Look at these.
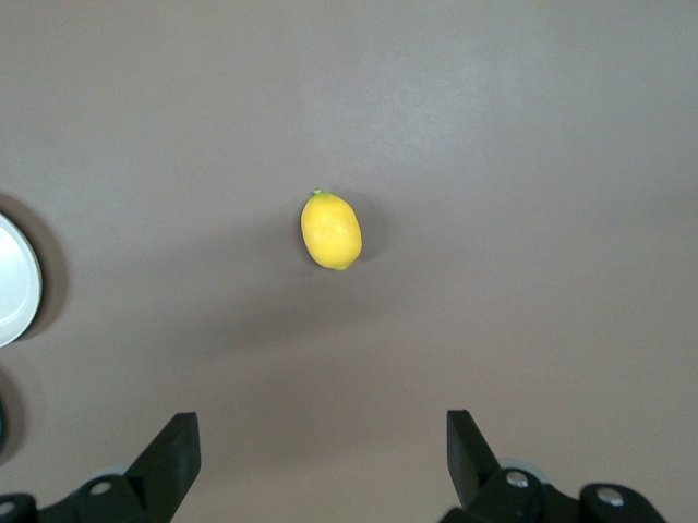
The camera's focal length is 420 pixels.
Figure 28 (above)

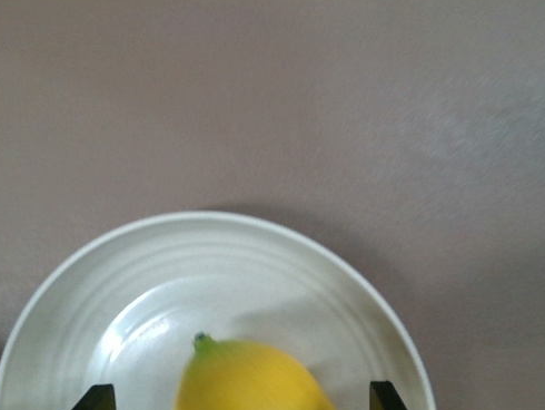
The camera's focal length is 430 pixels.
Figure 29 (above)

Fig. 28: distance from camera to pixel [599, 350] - 20.8 in
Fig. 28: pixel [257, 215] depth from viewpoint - 19.8 in
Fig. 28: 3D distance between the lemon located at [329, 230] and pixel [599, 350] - 14.8 in
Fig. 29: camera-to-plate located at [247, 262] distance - 7.5 in
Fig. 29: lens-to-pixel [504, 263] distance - 7.4 in
